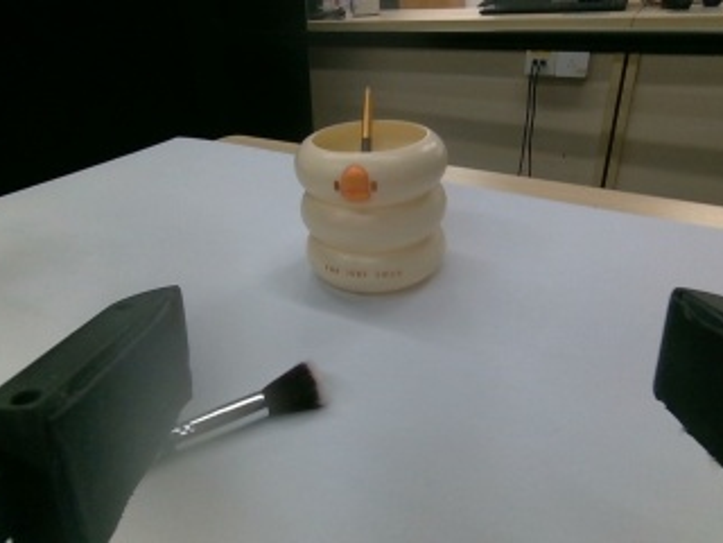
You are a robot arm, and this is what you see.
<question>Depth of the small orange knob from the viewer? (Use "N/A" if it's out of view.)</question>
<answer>11.5 inches.</answer>
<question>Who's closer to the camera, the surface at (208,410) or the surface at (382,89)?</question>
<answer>The surface at (208,410).</answer>
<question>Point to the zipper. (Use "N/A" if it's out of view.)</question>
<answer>N/A</answer>
